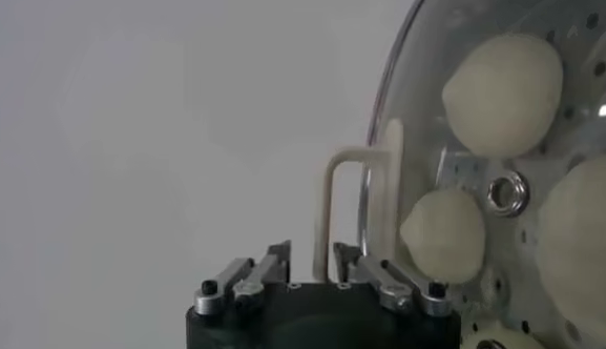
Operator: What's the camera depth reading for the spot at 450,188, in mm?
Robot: That's 278 mm.
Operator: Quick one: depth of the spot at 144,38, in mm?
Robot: Roughly 477 mm.
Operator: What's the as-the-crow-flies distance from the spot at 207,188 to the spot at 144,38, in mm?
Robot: Close to 230 mm.
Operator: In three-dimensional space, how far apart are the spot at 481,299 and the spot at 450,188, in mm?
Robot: Around 84 mm.
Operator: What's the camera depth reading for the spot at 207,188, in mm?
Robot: 489 mm.
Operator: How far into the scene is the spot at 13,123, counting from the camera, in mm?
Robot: It's 478 mm away.
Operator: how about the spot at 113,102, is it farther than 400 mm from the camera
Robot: Yes
